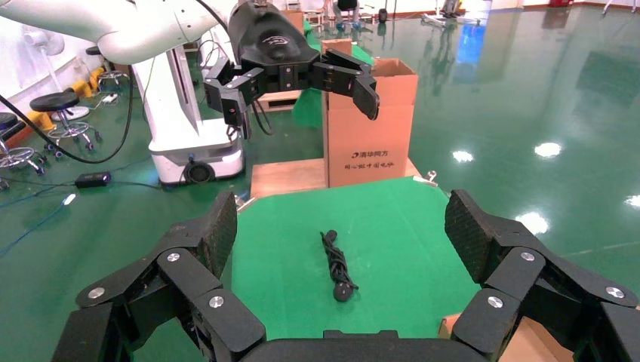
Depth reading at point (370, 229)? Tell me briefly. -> Point (370, 229) is at a depth of 77.8cm.
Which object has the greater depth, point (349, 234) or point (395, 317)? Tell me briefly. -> Looking at point (349, 234) and point (395, 317), the one further back is point (349, 234).
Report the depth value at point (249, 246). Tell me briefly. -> In camera coordinates, point (249, 246) has a depth of 74.7cm.
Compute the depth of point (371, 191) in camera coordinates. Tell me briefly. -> Measured from the camera, point (371, 191) is 89.9cm away.
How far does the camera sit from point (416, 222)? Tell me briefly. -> The z-distance from the camera to point (416, 222) is 79.0cm.
